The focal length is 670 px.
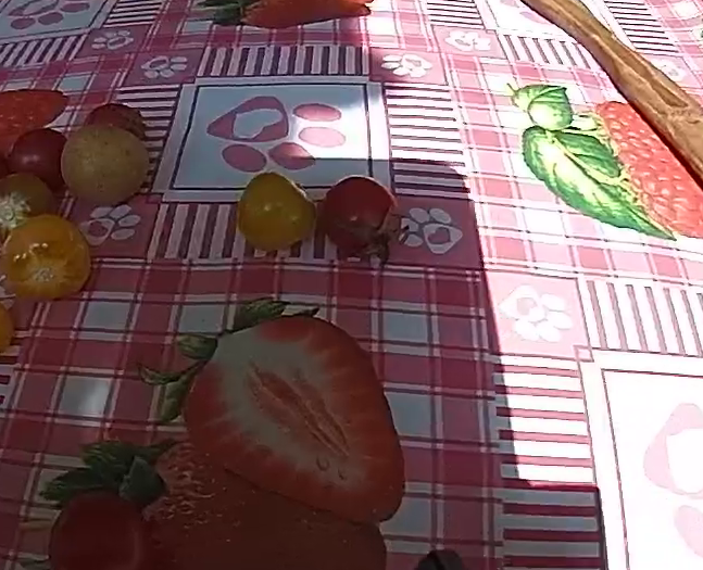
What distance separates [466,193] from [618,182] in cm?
5.9

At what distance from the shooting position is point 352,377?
164 millimetres

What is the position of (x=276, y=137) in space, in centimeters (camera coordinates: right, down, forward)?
(-2.4, -5.1, 22.7)

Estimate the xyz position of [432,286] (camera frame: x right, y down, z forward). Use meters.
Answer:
(0.023, 0.000, 0.186)

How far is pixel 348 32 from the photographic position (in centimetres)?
27.8

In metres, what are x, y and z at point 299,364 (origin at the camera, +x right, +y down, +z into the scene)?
(-0.013, 0.020, 0.166)

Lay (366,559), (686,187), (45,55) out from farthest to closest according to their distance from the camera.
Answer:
1. (45,55)
2. (686,187)
3. (366,559)

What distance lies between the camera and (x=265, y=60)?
0.856ft

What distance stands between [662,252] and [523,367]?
2.84 inches

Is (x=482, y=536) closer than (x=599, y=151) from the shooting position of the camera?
Yes

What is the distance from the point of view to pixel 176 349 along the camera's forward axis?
168mm

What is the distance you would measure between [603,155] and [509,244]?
0.216ft

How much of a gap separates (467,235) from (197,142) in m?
0.097

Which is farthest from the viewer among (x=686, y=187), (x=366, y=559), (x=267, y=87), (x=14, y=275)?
(x=267, y=87)

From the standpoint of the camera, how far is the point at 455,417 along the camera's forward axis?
0.523 ft

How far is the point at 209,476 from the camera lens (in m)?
0.145

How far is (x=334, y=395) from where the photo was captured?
0.160 metres

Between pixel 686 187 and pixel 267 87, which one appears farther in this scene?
pixel 267 87

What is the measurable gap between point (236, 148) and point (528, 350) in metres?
0.117

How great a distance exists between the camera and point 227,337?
0.171 metres

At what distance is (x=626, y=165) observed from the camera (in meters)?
0.227

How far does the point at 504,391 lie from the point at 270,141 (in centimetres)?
11.6

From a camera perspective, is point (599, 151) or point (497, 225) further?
point (599, 151)
